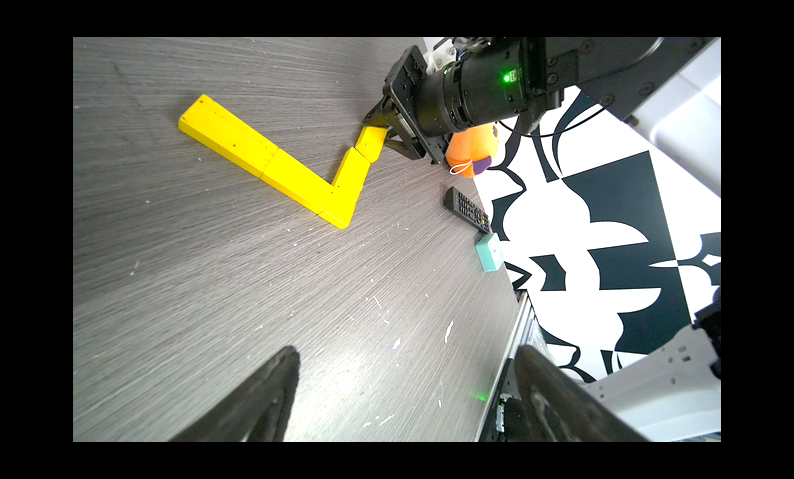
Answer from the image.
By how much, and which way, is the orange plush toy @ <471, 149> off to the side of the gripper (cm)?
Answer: right by 11.7
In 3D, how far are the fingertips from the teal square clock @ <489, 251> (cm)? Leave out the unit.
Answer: 40.8
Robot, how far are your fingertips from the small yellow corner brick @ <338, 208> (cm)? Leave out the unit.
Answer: 17.9
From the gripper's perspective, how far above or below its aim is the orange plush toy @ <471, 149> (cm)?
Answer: up by 3.1
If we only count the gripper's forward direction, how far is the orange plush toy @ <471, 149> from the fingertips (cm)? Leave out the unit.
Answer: 33.8
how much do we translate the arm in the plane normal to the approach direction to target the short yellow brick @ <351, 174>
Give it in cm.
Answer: left by 6.0, up by 2.5
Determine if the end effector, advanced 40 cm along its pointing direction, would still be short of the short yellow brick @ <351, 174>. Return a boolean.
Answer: False
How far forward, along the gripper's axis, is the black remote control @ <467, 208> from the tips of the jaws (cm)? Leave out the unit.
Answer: 35.4
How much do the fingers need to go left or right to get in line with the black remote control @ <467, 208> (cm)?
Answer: right by 12.6
